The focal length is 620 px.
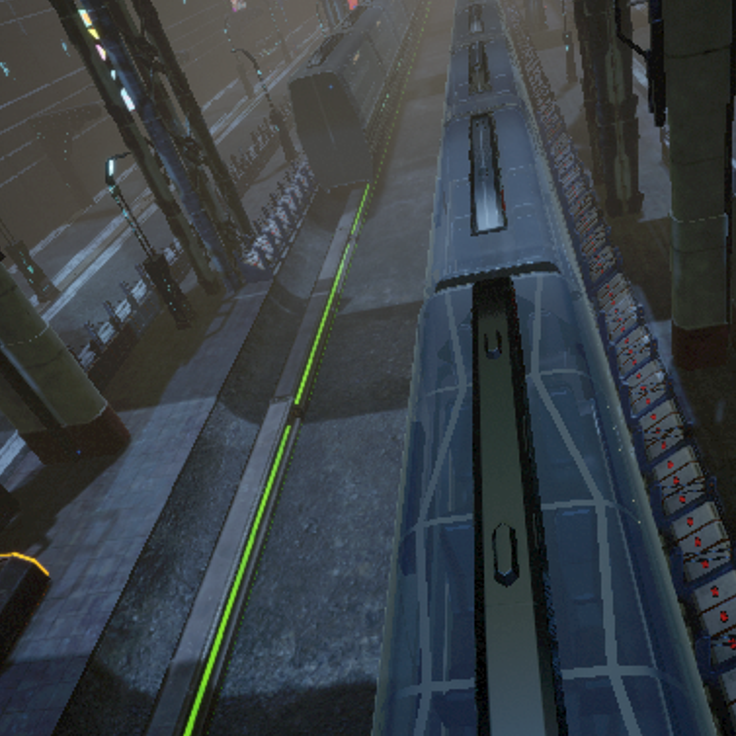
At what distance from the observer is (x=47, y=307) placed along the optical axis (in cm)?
2596

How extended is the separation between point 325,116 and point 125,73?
9.19m

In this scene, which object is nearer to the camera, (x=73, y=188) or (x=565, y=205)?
(x=565, y=205)

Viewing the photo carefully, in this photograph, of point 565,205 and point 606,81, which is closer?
point 606,81

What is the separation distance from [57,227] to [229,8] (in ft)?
115

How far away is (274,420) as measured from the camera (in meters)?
16.5

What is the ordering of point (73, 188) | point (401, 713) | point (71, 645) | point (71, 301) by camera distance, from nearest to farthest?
1. point (401, 713)
2. point (71, 645)
3. point (71, 301)
4. point (73, 188)

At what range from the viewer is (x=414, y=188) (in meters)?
27.8

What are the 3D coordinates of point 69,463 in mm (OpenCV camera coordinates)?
(-7321, 2277, 17220)

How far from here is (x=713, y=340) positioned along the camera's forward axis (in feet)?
39.3

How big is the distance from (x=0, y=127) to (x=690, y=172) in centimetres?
3229

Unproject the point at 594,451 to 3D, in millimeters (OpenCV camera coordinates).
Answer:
(3826, 1376, 10173)

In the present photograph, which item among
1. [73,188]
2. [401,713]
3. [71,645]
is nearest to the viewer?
[401,713]

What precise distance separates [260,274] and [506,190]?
999 centimetres

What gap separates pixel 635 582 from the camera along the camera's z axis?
23.4 ft

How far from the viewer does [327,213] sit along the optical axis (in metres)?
27.2

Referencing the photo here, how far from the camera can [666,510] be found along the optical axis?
10.1 m

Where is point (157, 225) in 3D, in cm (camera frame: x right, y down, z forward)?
(-952, -677, 3012)

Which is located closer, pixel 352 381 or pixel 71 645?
pixel 71 645

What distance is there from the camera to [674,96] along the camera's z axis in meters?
9.29

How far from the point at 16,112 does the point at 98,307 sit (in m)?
14.9

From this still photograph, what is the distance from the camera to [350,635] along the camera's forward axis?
12.1 m

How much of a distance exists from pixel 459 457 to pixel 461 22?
1068 inches
